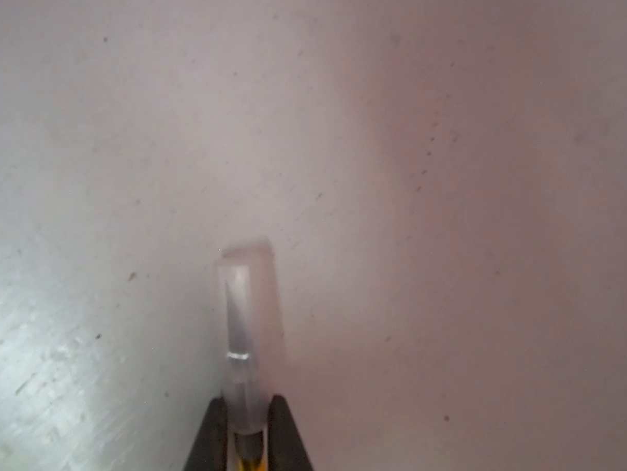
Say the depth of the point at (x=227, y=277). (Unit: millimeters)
93
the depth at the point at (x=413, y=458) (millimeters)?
122
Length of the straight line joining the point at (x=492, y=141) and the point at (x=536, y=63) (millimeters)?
27
